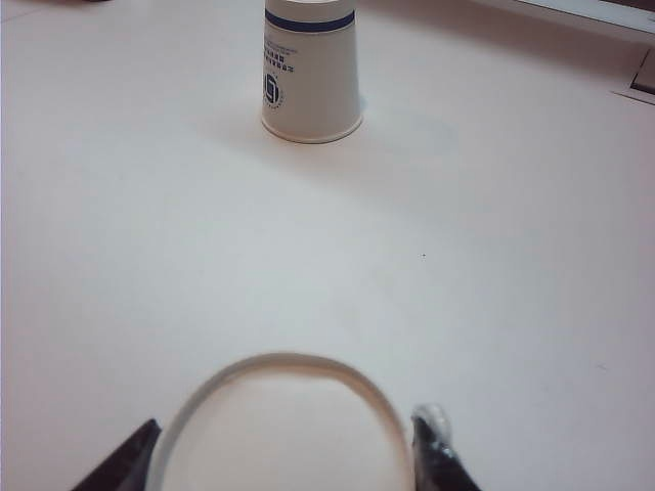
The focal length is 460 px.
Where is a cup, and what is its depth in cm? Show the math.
Position in the image: (310, 48)
Opposite edges: (263, 71), (356, 71)
Apparent size = 356 − 263 = 93 px
True size ≈ 6.2 cm
Distance = focal length × true size ÷ apparent size = 460 × 6.2 ÷ 93 = 30.7 cm
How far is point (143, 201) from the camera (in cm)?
27.6
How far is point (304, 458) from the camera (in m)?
0.092
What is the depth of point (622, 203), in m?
0.287
